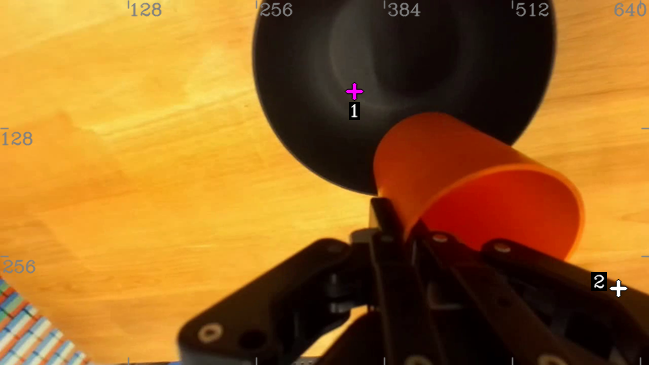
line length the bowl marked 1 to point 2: 9.0 inches
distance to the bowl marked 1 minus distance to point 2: 7.7 inches
